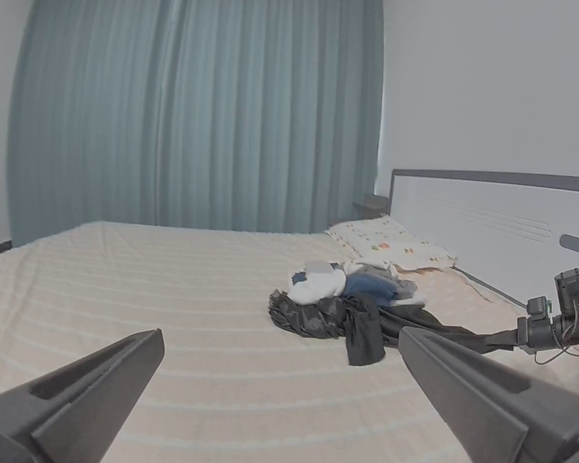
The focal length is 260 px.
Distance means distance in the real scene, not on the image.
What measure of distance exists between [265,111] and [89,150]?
57.37 inches

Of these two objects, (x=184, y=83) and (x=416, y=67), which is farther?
(x=184, y=83)

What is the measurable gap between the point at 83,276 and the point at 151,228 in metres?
0.78

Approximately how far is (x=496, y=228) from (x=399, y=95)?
3.850 ft

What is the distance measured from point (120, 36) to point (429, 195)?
2500 millimetres

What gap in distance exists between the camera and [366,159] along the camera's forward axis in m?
1.95

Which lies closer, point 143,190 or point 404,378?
point 404,378

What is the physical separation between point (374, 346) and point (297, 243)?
0.89 meters

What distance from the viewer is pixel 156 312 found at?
0.63 metres

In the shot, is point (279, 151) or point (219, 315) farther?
point (279, 151)

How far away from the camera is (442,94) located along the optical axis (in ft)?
3.67

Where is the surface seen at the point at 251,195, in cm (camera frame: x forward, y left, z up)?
(189.1, 28.1, 26.9)

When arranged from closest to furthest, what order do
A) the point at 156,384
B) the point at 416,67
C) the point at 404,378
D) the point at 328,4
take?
the point at 156,384 → the point at 404,378 → the point at 416,67 → the point at 328,4

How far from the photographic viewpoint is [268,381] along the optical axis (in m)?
0.46

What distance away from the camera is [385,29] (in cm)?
163.6

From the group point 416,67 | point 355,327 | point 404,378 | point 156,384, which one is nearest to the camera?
point 156,384

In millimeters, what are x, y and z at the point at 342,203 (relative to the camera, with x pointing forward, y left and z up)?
(2041, -431, 220)

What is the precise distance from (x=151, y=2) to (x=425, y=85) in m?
2.16

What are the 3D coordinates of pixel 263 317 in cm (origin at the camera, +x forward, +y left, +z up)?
(68.5, 7.0, -23.4)

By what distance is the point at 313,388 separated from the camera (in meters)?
0.45

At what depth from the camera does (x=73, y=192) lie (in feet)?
5.63

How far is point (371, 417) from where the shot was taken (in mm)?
382

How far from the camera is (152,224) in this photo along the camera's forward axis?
1836 mm
